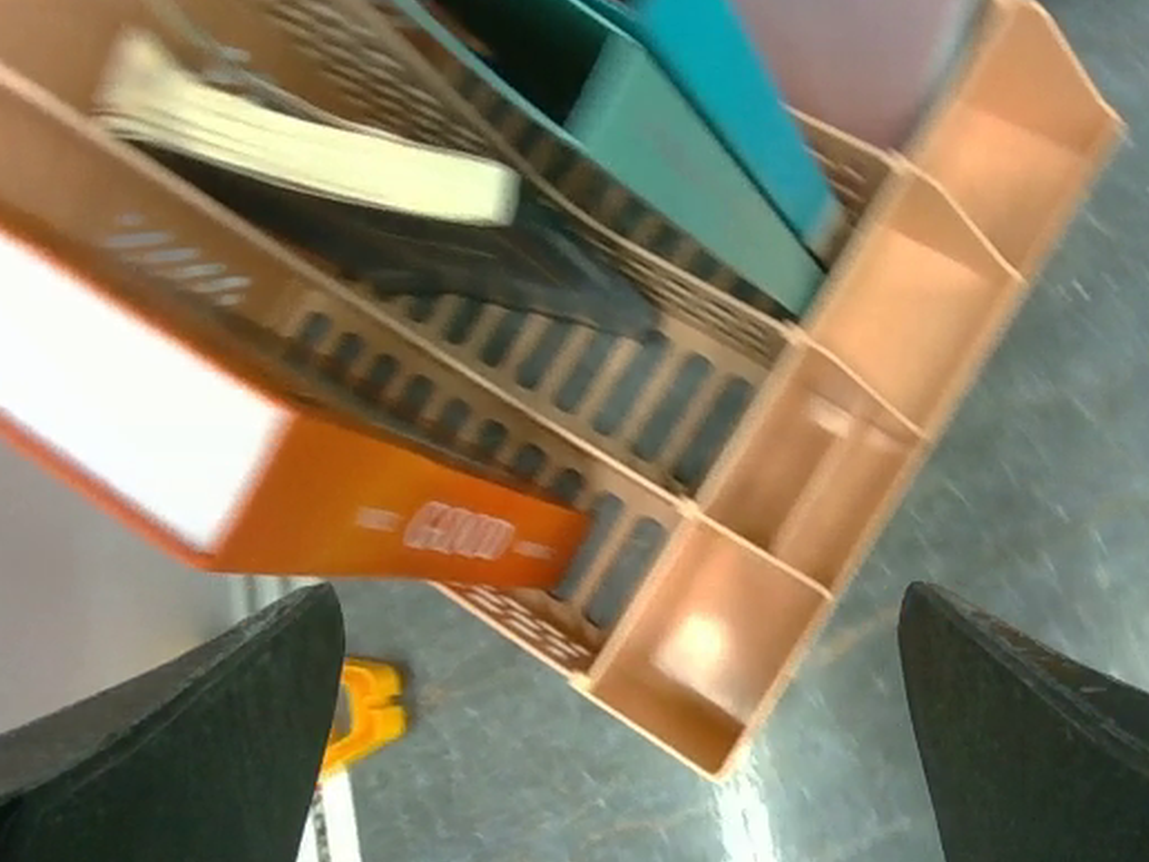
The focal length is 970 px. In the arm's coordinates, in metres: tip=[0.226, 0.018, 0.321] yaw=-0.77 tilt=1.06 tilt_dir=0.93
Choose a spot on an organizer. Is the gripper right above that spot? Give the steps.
Organizer: pixel (704, 435)
Going straight down, the gripper lands at: (770, 624)
Offset right in the picture ≈ -0.029 m
Offset up in the picture ≈ 0.090 m
Picture right, in the arm's axes = (cos(yaw), sin(yaw)) = (cos(-0.77), sin(-0.77)) = (0.718, -0.696)
Picture up, in the arm's axes = (-sin(yaw), cos(yaw)) = (0.696, 0.718)
Move = offset right * picture right + offset up * picture up = -0.029 * (0.718, -0.696) + 0.090 * (0.696, 0.718) = (0.042, 0.085) m
Target = tip + move = (0.226, 0.018) + (0.042, 0.085) = (0.268, 0.103) m
Distance to move = sqrt(0.042^2 + 0.085^2) = 0.095 m
Lined up (within 0.02 m)? 0.095 >= 0.02, so no
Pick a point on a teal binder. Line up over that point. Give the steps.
Teal binder: pixel (522, 12)
Going straight down, the gripper lands at: (770, 624)
Offset right in the picture ≈ -0.024 m
Offset up in the picture ≈ 0.116 m
Picture right, in the arm's axes = (cos(yaw), sin(yaw)) = (cos(-0.77), sin(-0.77)) = (0.718, -0.696)
Picture up, in the arm's axes = (-sin(yaw), cos(yaw)) = (0.696, 0.718)
Move = offset right * picture right + offset up * picture up = -0.024 * (0.718, -0.696) + 0.116 * (0.696, 0.718) = (0.064, 0.100) m
Target = tip + move = (0.226, 0.018) + (0.064, 0.100) = (0.290, 0.118) m
Distance to move = sqrt(0.064^2 + 0.100^2) = 0.119 m
Already lined up (within 0.02 m)? 0.119 >= 0.02, so no
